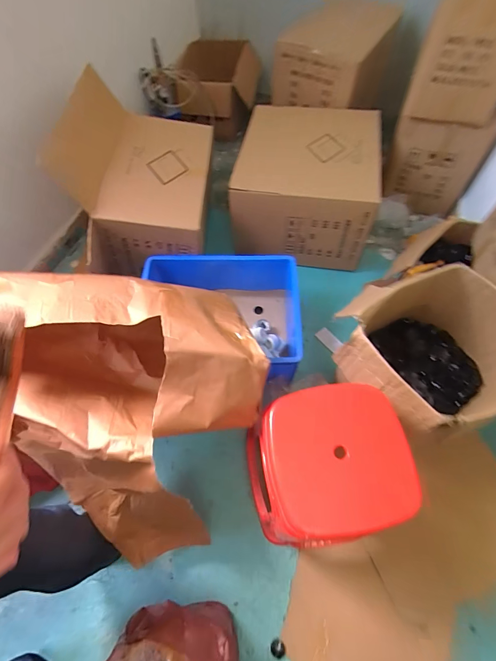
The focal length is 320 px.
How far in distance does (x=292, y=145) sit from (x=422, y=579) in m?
1.448

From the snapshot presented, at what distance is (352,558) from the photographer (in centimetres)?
89.9

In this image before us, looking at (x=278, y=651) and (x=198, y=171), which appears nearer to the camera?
(x=278, y=651)

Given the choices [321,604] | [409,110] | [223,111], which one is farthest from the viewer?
[223,111]

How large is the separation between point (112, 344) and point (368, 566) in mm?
938

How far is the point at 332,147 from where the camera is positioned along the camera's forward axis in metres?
1.195

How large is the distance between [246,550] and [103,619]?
41.3 cm

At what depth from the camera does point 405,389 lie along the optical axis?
71.8 cm

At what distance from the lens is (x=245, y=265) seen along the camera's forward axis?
3.761ft

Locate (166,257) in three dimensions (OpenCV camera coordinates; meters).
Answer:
(-0.292, -0.264, 1.145)

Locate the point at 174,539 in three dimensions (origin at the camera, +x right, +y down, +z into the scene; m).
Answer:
(-0.191, 0.540, 0.825)

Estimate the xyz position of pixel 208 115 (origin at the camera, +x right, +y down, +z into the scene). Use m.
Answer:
(-0.228, -1.248, 1.852)

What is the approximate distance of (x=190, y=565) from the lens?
2.982ft

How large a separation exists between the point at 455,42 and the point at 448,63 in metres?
0.049

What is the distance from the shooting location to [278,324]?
4.093ft

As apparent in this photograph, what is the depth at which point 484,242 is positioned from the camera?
0.973 m

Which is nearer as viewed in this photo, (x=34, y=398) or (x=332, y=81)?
(x=34, y=398)

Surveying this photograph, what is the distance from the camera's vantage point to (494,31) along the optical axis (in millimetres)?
886

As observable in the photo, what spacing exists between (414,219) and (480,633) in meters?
1.435

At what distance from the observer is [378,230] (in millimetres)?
1473

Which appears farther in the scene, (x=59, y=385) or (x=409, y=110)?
(x=409, y=110)

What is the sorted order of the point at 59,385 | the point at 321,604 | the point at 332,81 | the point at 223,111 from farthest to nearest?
the point at 223,111 → the point at 332,81 → the point at 321,604 → the point at 59,385

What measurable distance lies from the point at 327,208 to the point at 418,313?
1.490ft
